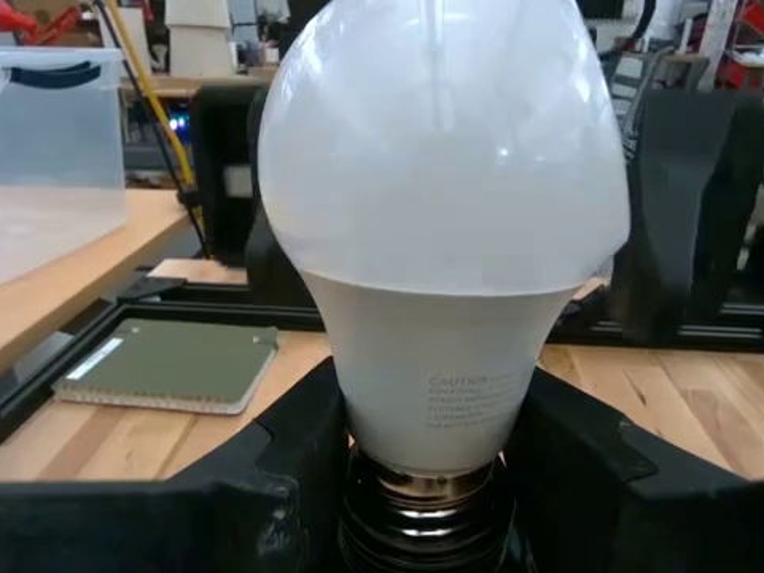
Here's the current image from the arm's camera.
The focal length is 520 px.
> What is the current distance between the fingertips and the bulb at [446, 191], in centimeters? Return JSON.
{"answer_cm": 5.8}
